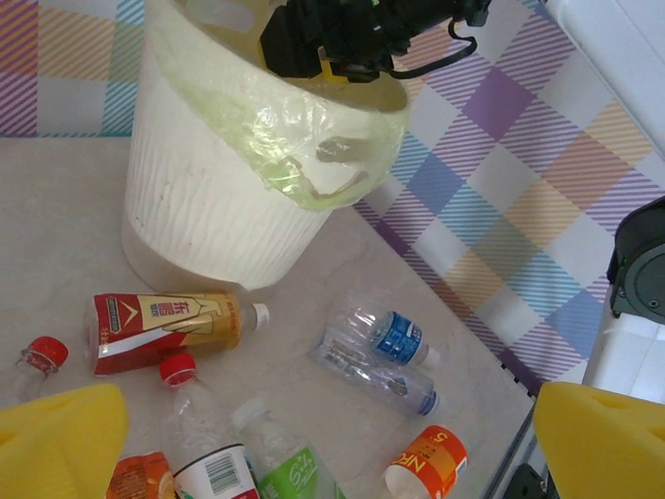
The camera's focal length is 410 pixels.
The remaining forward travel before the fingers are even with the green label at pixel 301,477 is 15.8 centimeters.
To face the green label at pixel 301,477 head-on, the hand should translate 2.1 centimeters to the left and 25.3 centimeters down.
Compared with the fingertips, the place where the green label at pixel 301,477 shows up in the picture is lower.
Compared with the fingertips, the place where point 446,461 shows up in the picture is lower.
